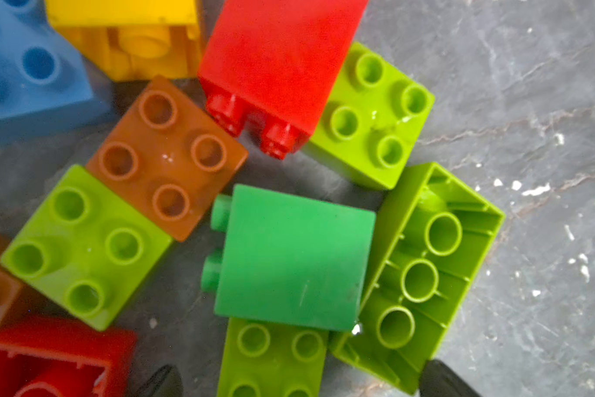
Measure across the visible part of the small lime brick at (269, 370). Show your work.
Physical size ≈ 3.0 cm
Endpoints: (221, 363), (321, 378)
Size in the image = √((321 − 221)² + (378 − 363)²) = 101 px
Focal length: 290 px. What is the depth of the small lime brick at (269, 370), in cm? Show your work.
Depth = focal length × physical size / size in the image = 290 × 3.0 / 101 = 8.6 cm
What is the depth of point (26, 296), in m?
0.082
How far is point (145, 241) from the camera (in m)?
0.082
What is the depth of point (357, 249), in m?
0.079
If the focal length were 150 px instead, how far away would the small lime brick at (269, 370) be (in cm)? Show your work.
Depth = focal length × physical size / size in the image = 150 × 3.0 / 101 = 4.5 cm
